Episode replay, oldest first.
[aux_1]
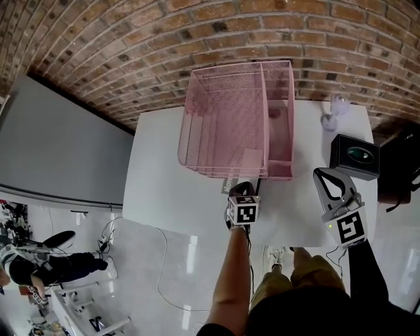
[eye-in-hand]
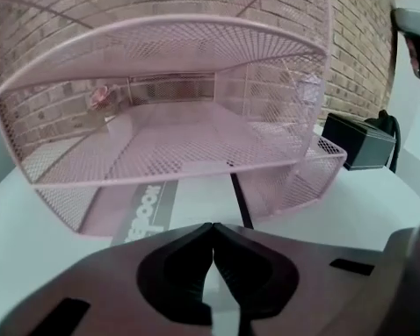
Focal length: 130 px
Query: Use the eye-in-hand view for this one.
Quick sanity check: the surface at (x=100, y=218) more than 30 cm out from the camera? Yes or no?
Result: no
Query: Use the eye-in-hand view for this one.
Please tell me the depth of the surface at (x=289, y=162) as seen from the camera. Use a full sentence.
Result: The surface at (x=289, y=162) sits 9.4 cm from the camera.
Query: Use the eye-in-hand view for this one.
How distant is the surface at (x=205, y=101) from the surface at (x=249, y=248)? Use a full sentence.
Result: From the surface at (x=249, y=248) to the surface at (x=205, y=101) it is 37.3 cm.
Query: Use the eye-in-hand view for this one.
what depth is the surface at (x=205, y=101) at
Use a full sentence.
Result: Along the camera's viewing axis, the surface at (x=205, y=101) is 35.2 cm out.
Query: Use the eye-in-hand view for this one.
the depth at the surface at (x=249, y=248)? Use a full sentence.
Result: The surface at (x=249, y=248) appears at a camera distance of 6.6 cm.
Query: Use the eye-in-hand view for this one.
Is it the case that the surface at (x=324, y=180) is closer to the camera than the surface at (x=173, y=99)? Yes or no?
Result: yes
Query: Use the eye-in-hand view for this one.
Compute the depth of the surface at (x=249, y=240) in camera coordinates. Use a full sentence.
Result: The image puts the surface at (x=249, y=240) at a depth of 7.5 cm.
